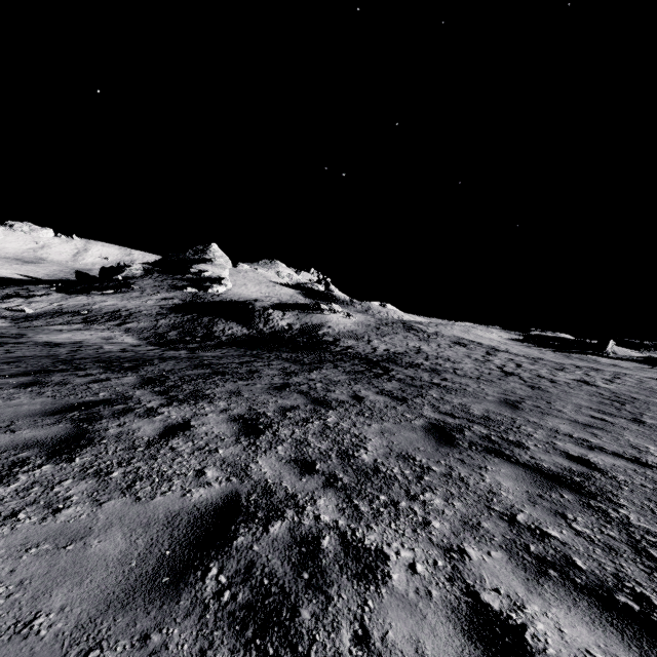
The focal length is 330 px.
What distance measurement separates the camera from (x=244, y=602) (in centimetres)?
188

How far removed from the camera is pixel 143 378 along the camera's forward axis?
318 inches

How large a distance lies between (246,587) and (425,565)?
1.23m

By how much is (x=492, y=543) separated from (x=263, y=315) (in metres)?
34.2

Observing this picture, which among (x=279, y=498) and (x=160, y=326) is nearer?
(x=279, y=498)

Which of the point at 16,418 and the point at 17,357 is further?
the point at 17,357

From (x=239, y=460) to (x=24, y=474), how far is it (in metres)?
1.93

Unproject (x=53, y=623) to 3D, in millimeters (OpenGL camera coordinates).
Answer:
(-1379, -1482, -1649)

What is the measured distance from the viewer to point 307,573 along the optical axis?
7.04 ft

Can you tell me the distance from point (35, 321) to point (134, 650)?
119 ft

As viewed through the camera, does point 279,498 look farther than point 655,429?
No

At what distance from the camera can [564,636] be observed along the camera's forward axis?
1869 mm

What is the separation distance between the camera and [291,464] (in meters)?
3.79

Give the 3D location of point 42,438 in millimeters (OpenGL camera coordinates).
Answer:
(-3340, -1289, -3838)

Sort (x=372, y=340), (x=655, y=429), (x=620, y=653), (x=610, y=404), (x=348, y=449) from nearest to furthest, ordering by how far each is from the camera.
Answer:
1. (x=620, y=653)
2. (x=348, y=449)
3. (x=655, y=429)
4. (x=610, y=404)
5. (x=372, y=340)

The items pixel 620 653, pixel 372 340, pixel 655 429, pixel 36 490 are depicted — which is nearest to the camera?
pixel 620 653

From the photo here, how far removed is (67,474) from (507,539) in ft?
13.1

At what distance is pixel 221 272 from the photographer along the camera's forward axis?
70938 millimetres

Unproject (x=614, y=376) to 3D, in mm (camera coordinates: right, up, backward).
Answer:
(16835, -2811, -19344)

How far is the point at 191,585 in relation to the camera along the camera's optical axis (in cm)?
196

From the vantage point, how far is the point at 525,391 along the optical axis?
35.3ft

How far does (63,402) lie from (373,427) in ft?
16.8

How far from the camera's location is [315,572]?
216 cm
